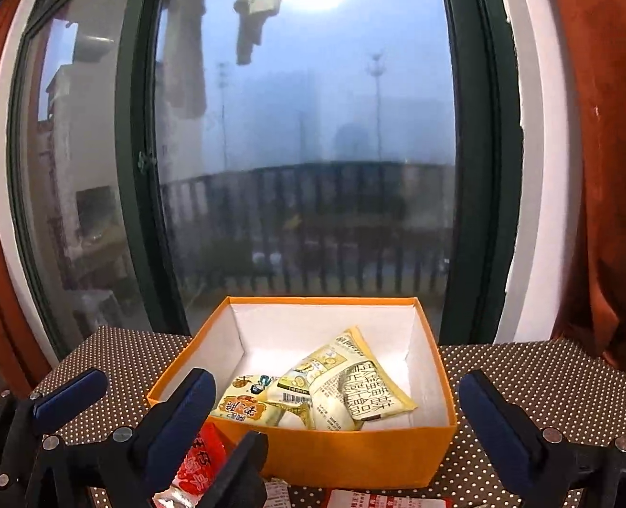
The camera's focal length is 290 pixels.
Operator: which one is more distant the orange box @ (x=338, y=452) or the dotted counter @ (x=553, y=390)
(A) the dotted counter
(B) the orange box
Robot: A
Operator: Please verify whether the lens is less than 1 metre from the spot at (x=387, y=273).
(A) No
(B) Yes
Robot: B
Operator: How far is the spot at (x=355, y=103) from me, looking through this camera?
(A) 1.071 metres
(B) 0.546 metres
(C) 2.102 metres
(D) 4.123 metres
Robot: B
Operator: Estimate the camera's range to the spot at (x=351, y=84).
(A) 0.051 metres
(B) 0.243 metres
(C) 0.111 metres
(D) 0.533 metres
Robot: D
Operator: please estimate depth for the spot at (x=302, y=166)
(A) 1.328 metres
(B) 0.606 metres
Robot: B
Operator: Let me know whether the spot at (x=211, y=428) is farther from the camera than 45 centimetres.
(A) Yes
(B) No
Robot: B
